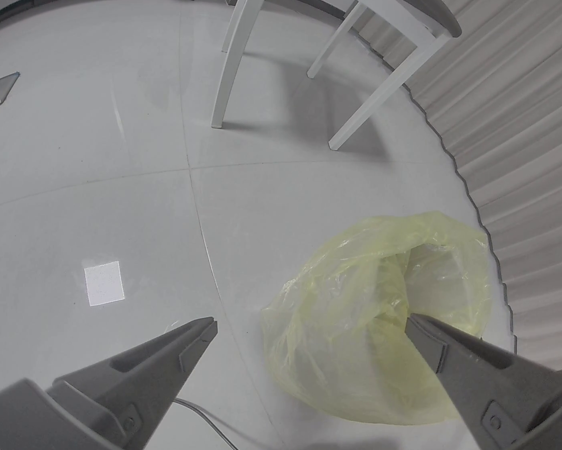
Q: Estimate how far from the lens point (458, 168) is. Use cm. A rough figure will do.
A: about 102 cm
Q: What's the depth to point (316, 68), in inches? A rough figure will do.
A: about 26 in
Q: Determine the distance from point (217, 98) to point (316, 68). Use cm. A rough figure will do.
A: about 51 cm
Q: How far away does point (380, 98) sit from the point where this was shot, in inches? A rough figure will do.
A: about 16 in
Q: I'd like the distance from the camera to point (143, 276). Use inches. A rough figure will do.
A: about 12 in
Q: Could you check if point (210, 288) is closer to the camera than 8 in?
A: no
